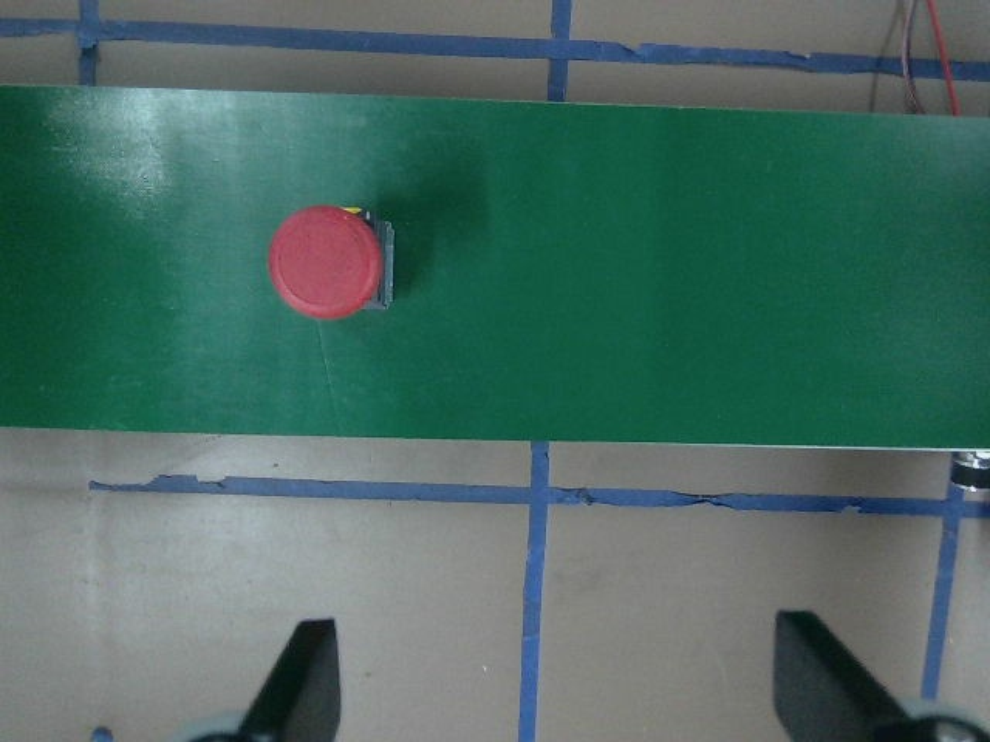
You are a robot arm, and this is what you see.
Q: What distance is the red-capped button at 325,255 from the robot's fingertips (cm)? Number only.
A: 15.6
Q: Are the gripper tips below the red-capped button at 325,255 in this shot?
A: yes
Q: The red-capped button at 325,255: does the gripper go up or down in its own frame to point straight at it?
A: up
